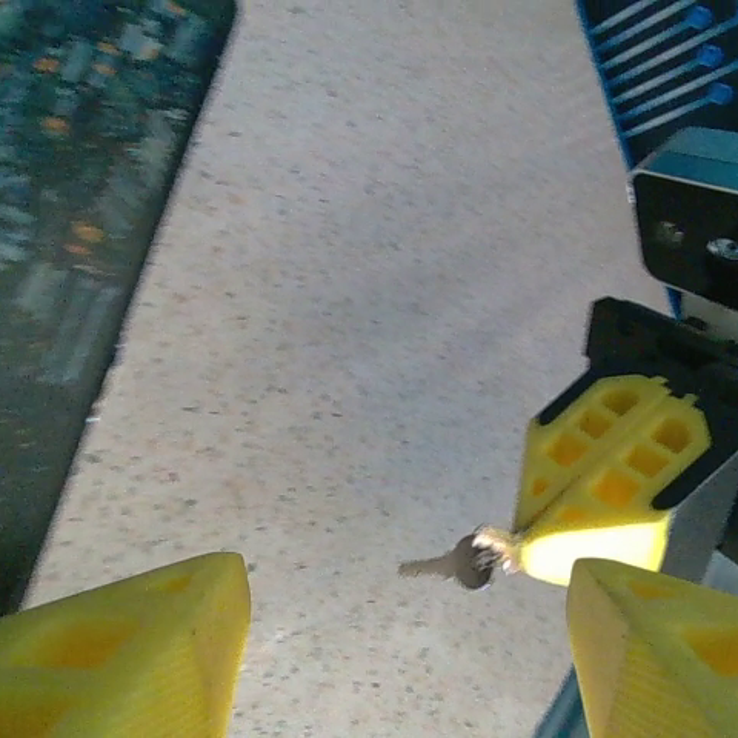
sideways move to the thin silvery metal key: 1.8 centimeters right
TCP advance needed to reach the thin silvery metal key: 6.1 centimeters
